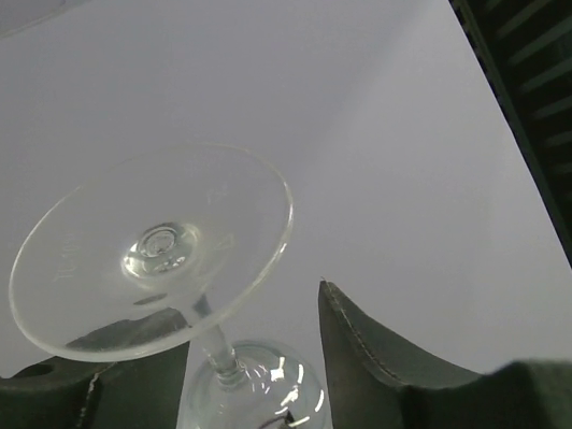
distance camera to the spot at (x=29, y=379) ... 6.4 centimeters
sensor-to-spot at (x=376, y=73) distance ... 65.8 centimeters
true distance the spot at (x=558, y=36) to the spot at (x=510, y=300) ... 214.2 centimeters
viewer distance to the spot at (x=437, y=144) ... 65.3 centimeters
the spot at (x=359, y=341) camera depth ... 8.9 centimeters
the spot at (x=337, y=158) z distance from camera ... 64.8 centimeters
